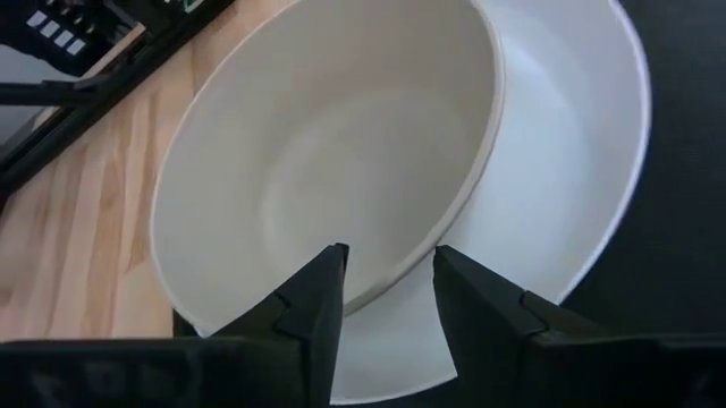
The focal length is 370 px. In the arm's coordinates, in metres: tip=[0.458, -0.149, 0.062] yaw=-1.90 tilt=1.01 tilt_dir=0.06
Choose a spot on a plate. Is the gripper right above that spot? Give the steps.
Plate: at (535, 224)
Where the gripper would land: (462, 311)
Offset right in the image ≈ 0.036 m
Offset up in the image ≈ 0.029 m
Image right, in the arm's axes = (cos(yaw), sin(yaw)) = (cos(-1.90), sin(-1.90)) = (-0.323, -0.946)
Image up, in the arm's axes = (-sin(yaw), cos(yaw)) = (0.946, -0.323)
Move = offset right × image right + offset up × image up = 0.036 × (-0.323, -0.946) + 0.029 × (0.946, -0.323) = (0.016, -0.043) m
Goal = tip + move = (0.458, -0.149) + (0.016, -0.043) = (0.474, -0.192) m
Distance to move = √(0.016² + (-0.043)²) = 0.046 m
Lined up (within 0.02 m)? 0.046 ≥ 0.02, so no
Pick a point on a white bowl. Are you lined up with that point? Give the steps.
White bowl: at (329, 152)
Where the gripper would land: (462, 311)
Offset right in the image ≈ -0.065 m
Offset up in the image ≈ 0.103 m
Image right, in the arm's axes = (cos(yaw), sin(yaw)) = (cos(-1.90), sin(-1.90)) = (-0.323, -0.946)
Image up, in the arm's axes = (-sin(yaw), cos(yaw)) = (0.946, -0.323)
Move = offset right × image right + offset up × image up = -0.065 × (-0.323, -0.946) + 0.103 × (0.946, -0.323) = (0.118, 0.028) m
Goal = tip + move = (0.458, -0.149) + (0.118, 0.028) = (0.576, -0.121) m
Distance to move = √(0.118² + 0.028²) = 0.121 m
Lined up (within 0.02 m)? 0.121 ≥ 0.02, so no
